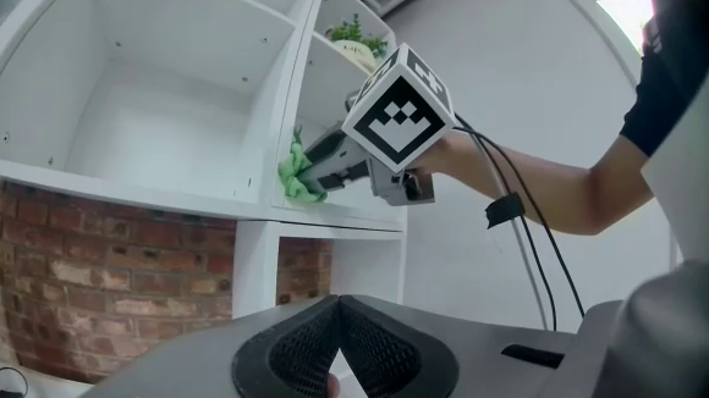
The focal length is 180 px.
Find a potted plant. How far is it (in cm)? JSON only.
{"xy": [366, 53], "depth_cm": 33.6}
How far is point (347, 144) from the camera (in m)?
0.18
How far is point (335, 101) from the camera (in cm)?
44.3
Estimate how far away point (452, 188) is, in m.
0.62
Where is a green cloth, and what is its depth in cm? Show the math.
Position in the image: (289, 167)
Edge pixels: (280, 176), (310, 164)
Size in the image = √((310 - 280)² + (176 - 164)²) = 32 px
True size ≈ 3.9 cm
Distance from the camera = focal length · true size / size in the image = 180 · 3.9 / 32 = 21.9 cm
